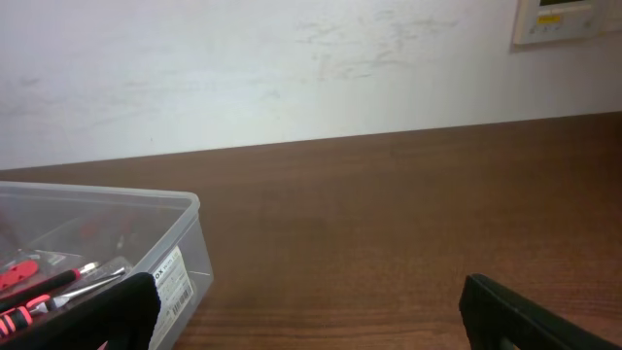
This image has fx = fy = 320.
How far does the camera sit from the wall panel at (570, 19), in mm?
490 mm or so.
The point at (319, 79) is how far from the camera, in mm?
Around 560 mm.
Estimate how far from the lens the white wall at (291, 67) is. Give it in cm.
Approximately 55.0 cm.
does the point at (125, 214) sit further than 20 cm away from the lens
yes
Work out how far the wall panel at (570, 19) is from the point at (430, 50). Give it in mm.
Roughly 211 mm.
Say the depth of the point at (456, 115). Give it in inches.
Somewhere near 23.0 in.
